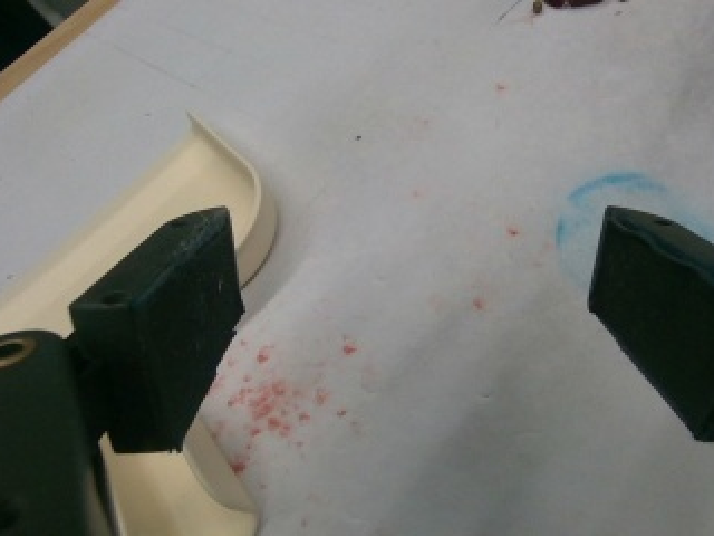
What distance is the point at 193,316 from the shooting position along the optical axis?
3.57 inches

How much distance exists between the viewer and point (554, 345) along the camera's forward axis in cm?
14.2

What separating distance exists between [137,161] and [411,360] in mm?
190

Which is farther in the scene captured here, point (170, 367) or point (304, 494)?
point (304, 494)

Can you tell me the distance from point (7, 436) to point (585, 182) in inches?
6.60

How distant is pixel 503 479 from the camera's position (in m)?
0.129

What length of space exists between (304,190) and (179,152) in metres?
0.079

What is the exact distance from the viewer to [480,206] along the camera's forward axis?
0.174 metres

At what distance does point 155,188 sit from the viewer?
23.9 centimetres

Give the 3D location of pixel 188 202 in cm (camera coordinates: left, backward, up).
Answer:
(7.7, -22.8, 3.0)

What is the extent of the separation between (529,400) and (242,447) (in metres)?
0.093

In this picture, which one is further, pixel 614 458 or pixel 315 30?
pixel 315 30

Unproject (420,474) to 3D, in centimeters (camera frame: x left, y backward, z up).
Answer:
(-1.8, -13.7, -5.9)

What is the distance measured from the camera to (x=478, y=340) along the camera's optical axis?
0.494ft

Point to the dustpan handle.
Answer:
[213,202]

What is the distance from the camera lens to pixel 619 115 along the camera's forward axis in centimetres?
17.2

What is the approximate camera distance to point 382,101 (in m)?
0.219
